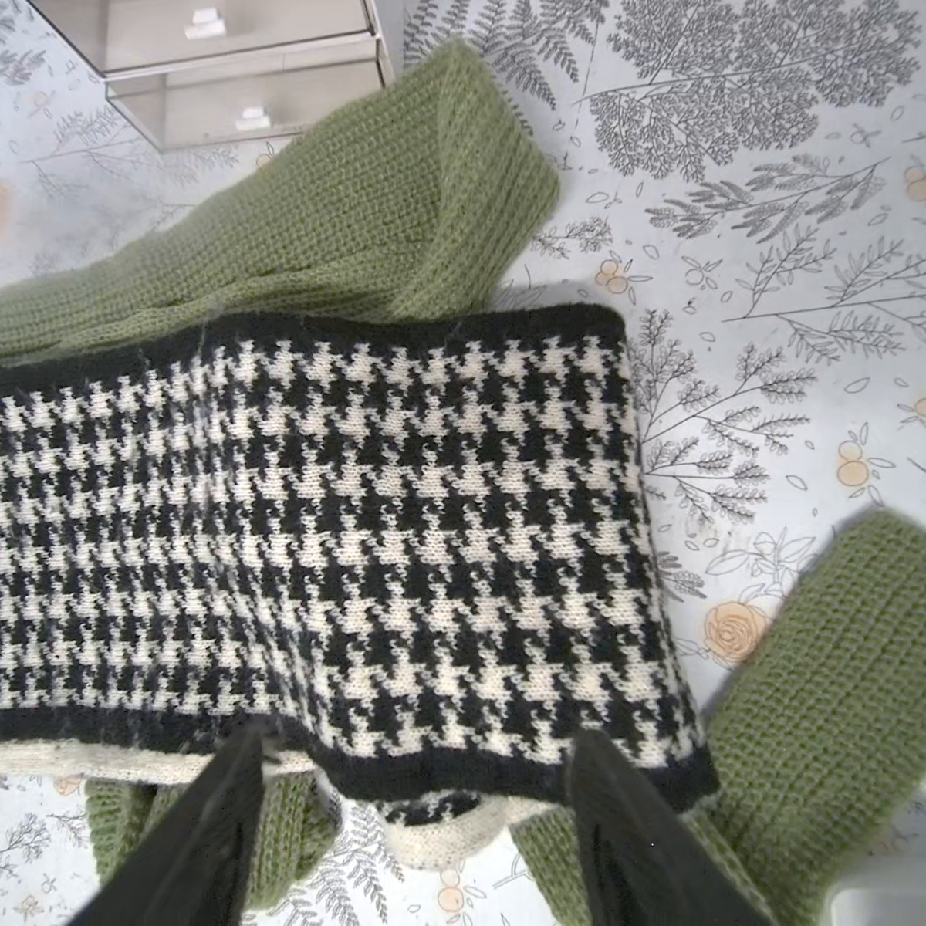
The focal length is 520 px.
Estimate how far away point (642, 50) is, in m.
0.276
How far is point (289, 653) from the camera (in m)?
0.228
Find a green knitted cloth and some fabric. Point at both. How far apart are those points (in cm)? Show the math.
Green knitted cloth: at (904, 625), depth ≈ 23.1 cm
Fabric: at (302, 522), depth ≈ 22.4 cm
Difference across the image ≈ 27.0 cm
Depth difference = 23.1 - 22.4 = 0.7 cm
Distance = sqrt(difference across the image^2 + depth difference^2) = sqrt(27.0^2 + 0.7^2) = 27.0 cm
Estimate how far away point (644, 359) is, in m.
0.263
